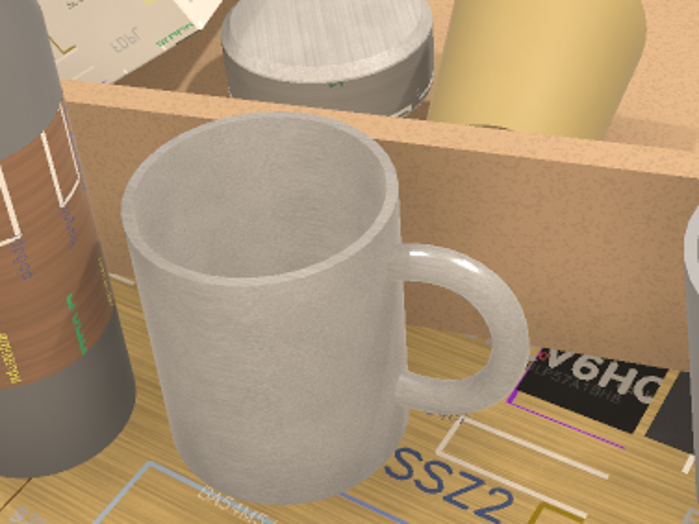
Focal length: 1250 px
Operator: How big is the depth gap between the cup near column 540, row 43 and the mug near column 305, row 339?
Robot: Roughly 0.091m.
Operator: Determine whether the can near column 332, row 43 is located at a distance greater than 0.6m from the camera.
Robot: Nope.
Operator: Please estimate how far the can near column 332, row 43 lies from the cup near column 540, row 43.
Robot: Roughly 0.096m.
